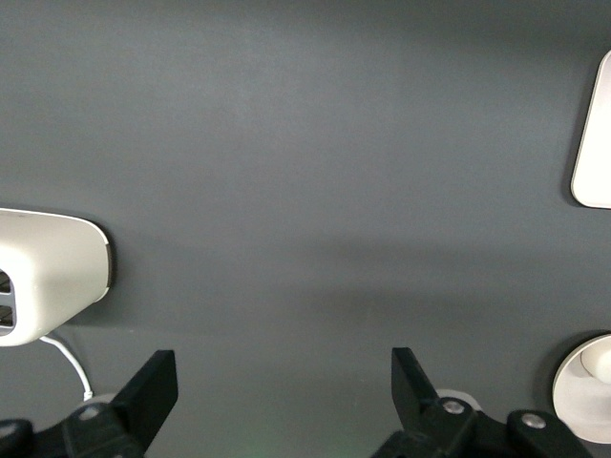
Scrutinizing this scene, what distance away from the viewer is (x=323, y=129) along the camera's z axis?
0.523 metres

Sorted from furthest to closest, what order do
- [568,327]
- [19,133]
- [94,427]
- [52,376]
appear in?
1. [52,376]
2. [568,327]
3. [19,133]
4. [94,427]

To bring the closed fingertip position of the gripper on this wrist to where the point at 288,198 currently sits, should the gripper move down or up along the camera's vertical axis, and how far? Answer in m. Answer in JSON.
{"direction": "up", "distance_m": 0.113}

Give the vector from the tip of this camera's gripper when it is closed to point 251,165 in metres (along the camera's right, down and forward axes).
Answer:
(-0.072, -0.160, 0.372)

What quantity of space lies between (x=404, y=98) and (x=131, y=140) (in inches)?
15.46

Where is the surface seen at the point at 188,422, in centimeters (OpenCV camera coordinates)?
(-20.9, 32.9, 63.9)

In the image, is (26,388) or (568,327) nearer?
(568,327)

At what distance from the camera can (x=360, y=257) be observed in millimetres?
565

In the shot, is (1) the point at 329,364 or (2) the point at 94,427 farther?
(1) the point at 329,364

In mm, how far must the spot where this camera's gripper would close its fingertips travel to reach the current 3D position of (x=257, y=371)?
486

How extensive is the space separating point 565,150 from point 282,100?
0.409 metres

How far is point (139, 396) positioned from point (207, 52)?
49.4 cm

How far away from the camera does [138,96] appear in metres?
0.516

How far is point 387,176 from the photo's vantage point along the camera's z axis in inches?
21.13

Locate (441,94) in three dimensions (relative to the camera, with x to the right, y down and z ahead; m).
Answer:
(0.184, -0.191, 0.509)

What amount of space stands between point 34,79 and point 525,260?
0.761 meters

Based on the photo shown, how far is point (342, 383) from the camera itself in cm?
61.6

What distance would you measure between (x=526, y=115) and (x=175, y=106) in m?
0.493

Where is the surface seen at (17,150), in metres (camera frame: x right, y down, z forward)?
(-0.425, -0.121, 0.536)

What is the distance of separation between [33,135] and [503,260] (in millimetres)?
720

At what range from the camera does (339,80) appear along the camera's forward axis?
50.8cm

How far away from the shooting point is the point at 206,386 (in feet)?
2.042

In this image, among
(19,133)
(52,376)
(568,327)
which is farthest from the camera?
(52,376)

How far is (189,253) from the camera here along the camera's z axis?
56.9cm

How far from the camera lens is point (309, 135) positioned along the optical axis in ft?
1.723

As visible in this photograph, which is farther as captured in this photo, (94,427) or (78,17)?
(78,17)

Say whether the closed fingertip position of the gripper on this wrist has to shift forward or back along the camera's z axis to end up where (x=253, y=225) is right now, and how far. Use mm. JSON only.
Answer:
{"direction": "forward", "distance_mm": 393}
